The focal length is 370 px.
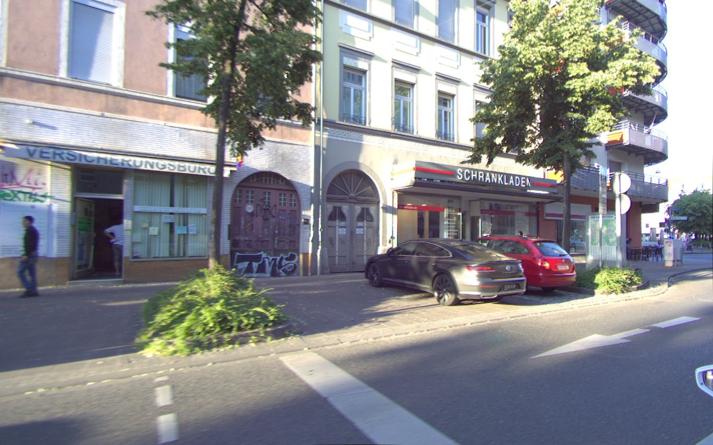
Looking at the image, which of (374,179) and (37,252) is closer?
(37,252)

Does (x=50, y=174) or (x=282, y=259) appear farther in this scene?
(x=282, y=259)

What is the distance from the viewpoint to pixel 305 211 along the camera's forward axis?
42.1 ft

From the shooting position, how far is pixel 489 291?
24.5ft

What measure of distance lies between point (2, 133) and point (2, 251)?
275cm

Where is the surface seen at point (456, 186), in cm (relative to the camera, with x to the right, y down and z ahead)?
(387, -149, 1451)

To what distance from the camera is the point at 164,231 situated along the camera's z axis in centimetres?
1073

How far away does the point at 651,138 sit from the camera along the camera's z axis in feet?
75.2

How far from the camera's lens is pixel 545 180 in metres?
17.6

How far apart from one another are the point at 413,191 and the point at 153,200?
9487 mm

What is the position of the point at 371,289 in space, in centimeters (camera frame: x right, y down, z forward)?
(34, 164, 976)

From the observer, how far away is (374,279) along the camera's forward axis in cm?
1052

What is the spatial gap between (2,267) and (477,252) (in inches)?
444

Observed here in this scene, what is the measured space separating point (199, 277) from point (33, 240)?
4.47 m

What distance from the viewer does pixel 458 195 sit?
16575 millimetres

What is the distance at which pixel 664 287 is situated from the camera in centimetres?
1086

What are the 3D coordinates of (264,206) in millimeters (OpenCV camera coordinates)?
(-3210, -620, 12411)

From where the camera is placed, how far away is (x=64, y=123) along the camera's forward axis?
9.48 meters

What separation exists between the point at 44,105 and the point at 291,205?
7.04m

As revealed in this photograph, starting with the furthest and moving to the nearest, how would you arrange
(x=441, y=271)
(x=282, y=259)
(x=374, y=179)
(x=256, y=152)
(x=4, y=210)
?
1. (x=374, y=179)
2. (x=282, y=259)
3. (x=256, y=152)
4. (x=4, y=210)
5. (x=441, y=271)

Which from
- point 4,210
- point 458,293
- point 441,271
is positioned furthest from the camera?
point 4,210

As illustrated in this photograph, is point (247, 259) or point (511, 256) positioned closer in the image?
point (511, 256)

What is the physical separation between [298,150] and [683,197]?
55368mm
